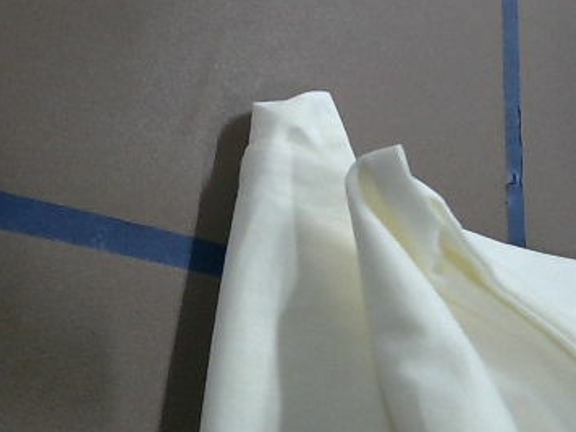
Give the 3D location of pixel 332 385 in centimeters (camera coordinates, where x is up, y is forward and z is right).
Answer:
(-5.0, 22.9, 1.3)

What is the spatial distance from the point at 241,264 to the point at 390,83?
10.5cm

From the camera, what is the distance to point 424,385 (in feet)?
0.713

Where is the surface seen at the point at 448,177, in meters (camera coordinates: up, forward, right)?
(0.015, 0.298, 0.064)

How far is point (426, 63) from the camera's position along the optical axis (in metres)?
0.306

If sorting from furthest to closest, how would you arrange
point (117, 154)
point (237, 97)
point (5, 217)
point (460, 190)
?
point (460, 190), point (237, 97), point (117, 154), point (5, 217)

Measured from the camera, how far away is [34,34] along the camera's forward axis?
0.725 feet

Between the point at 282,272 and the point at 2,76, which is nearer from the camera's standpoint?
the point at 2,76

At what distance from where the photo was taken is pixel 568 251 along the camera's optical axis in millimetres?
325

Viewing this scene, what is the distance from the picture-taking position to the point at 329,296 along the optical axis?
23.7 cm

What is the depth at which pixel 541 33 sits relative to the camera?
35.0 cm

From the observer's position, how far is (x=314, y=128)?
260 millimetres

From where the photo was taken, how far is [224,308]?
0.746 feet

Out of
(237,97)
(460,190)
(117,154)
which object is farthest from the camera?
(460,190)

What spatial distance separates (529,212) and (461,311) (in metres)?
0.078

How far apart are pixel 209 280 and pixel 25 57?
0.087 meters

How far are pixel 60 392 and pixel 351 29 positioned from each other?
0.553 ft

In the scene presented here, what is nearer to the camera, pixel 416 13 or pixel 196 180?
pixel 196 180

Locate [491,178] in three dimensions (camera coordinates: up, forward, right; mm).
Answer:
(15, 310, 83)

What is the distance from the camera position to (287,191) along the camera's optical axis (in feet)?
0.812

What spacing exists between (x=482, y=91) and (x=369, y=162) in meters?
0.111

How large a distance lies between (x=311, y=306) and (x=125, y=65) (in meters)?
0.095

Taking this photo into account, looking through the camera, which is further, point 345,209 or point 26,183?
point 345,209
